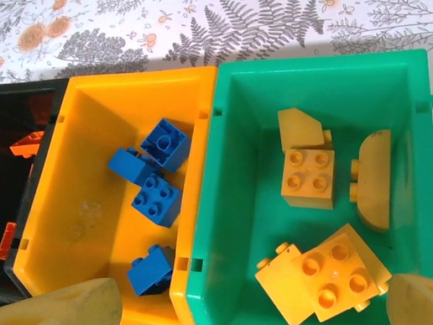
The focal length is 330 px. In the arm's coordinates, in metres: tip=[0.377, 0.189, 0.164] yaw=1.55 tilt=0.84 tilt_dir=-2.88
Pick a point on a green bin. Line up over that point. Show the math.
Green bin: pixel (239, 217)
Spot straight below the gripper: (297, 290)
Error right in the picture ≈ -0.042 m
Error up in the picture ≈ 0.046 m
Picture right, in the arm's axes = (cos(yaw), sin(yaw)) = (cos(1.55), sin(1.55)) = (0.021, 1.000)
Picture up, in the arm's axes = (-sin(yaw), cos(yaw)) = (-1.000, 0.021)
Move = error right · picture right + error up · picture up = -0.042 · (0.021, 1.000) + 0.046 · (-1.000, 0.021) = (-0.047, -0.041) m
Goal = tip + move = (0.377, 0.189) + (-0.047, -0.041) = (0.330, 0.148) m
Length of the move = √((-0.047)² + (-0.041)²) = 0.062 m
Already lined up (within 0.02 m)? 0.062 ≥ 0.02, so no
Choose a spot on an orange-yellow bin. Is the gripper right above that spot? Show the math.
Orange-yellow bin: pixel (71, 209)
Spot straight below the gripper: (297, 290)
Error right in the picture ≈ -0.162 m
Error up in the picture ≈ 0.057 m
Picture right, in the arm's axes = (cos(yaw), sin(yaw)) = (cos(1.55), sin(1.55)) = (0.021, 1.000)
Picture up, in the arm's axes = (-sin(yaw), cos(yaw)) = (-1.000, 0.021)
Move = error right · picture right + error up · picture up = -0.162 · (0.021, 1.000) + 0.057 · (-1.000, 0.021) = (-0.060, -0.161) m
Goal = tip + move = (0.377, 0.189) + (-0.060, -0.161) = (0.317, 0.028) m
Length of the move = √((-0.060)² + (-0.161)²) = 0.172 m
Lined up (within 0.02 m)? 0.172 ≥ 0.02, so no
